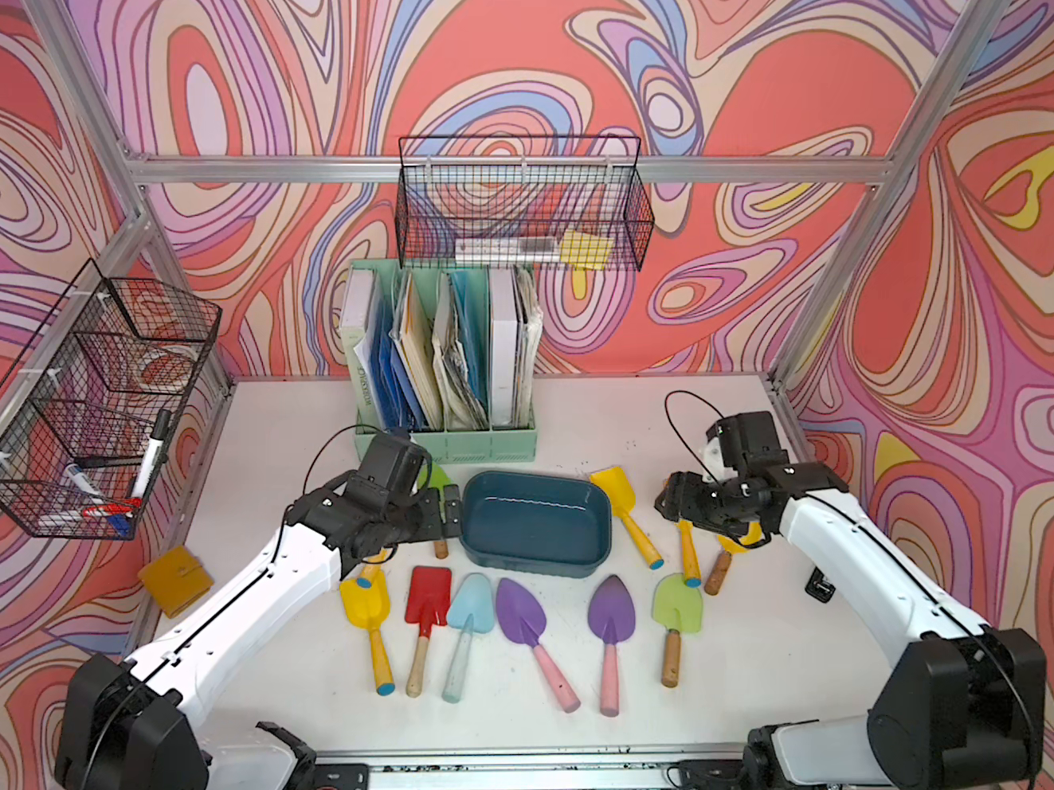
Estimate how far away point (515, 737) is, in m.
0.797
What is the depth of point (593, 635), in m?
0.882
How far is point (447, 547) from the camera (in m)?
0.961
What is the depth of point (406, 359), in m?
0.977
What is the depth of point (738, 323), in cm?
118.0
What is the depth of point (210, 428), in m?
1.211
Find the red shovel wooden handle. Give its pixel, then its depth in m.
(427, 588), 0.928 m
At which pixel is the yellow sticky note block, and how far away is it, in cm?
(178, 579), 94.0 cm
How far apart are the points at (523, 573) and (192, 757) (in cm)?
59.1
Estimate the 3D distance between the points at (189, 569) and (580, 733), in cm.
65.0
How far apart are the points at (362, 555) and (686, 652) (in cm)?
55.6
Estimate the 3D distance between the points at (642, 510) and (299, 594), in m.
0.679
